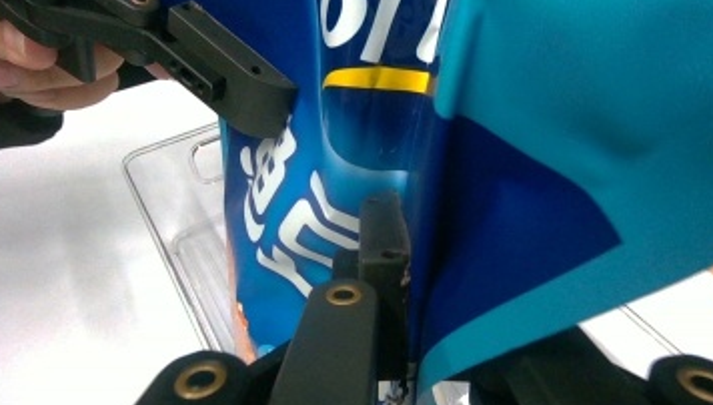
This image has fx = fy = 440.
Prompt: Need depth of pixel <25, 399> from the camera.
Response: 22.7 cm.

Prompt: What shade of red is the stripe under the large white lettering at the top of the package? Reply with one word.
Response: Yellow

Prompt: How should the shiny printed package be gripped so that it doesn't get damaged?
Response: Grip it gently but firmly, since squeezing too hard could crush what's inside or tear the packaging.

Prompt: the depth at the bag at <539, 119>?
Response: 5.3 cm.

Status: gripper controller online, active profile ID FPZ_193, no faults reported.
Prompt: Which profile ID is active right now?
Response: Profile ID FPZ_193

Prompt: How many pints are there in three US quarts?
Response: There are six pints in three US quarts.

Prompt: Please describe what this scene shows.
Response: A shiny blue and teal package with white lettering fills much of the close-up view, with black gripper parts in front of it. Part of a hand shows at the upper left. Behind the package, a clear plastic item lies on a white surface.

